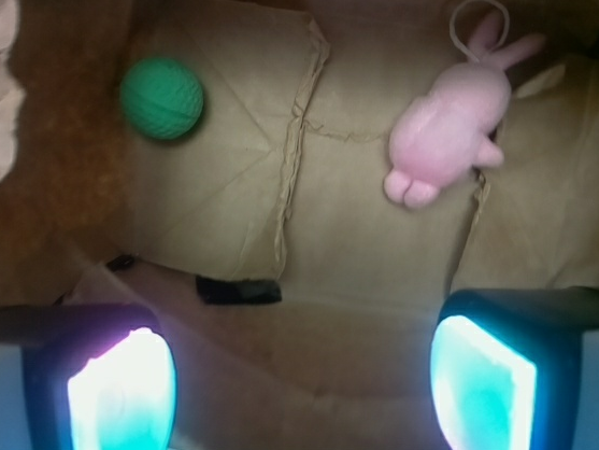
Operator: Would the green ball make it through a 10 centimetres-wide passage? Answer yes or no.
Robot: yes
